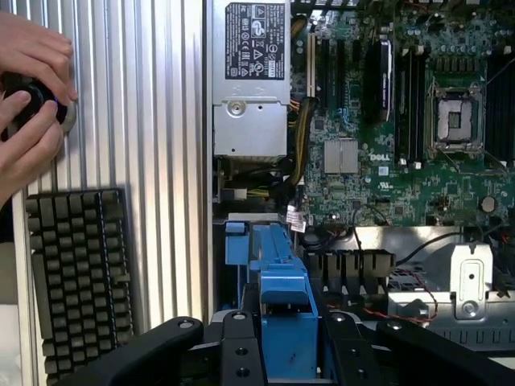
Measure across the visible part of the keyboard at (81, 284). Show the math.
Real size ≈ 12.0 cm
Edges: (36, 290), (129, 279)
Apparent size = sqrt((129 - 36)^2 + (290 - 279)^2) = 94 px
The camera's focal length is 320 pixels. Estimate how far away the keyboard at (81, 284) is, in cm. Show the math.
Distance from the camera = focal length * real size / apparent size = 320 * 12.0 / 94 = 40.9 cm
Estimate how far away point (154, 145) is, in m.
0.440
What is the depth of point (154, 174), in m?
0.442
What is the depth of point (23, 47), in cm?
37.8
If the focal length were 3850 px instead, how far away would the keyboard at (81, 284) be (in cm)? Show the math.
Distance from the camera = focal length * real size / apparent size = 3850 * 12.0 / 94 = 491.5 cm
